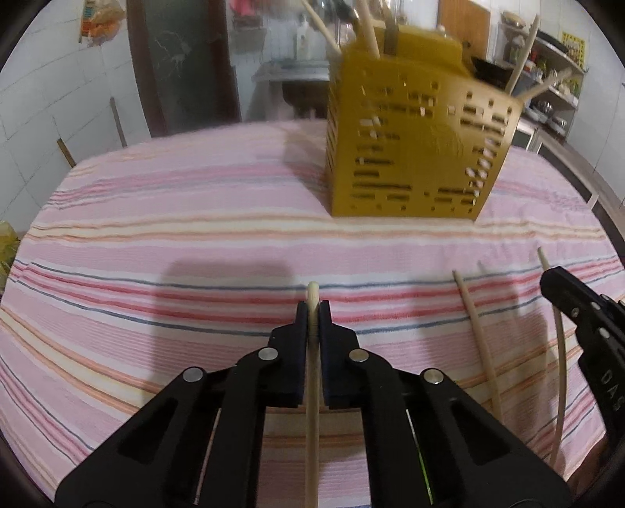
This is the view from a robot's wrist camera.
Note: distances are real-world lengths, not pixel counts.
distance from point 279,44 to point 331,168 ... 131.6 cm
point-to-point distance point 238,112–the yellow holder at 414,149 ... 145.5 cm
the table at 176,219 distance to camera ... 19.1 cm
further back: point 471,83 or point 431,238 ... Point 431,238
